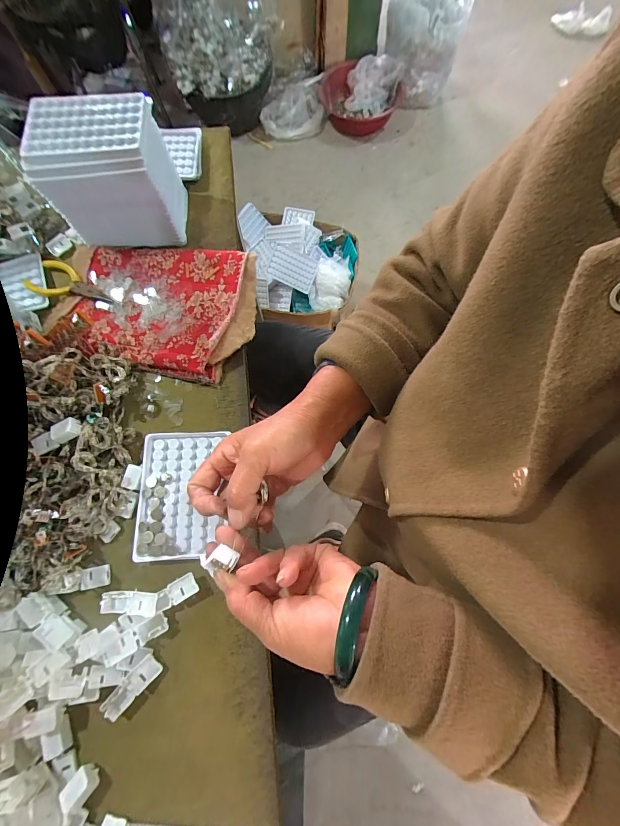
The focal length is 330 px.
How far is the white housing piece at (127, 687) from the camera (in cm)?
29.7
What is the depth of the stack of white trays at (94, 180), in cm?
38.8
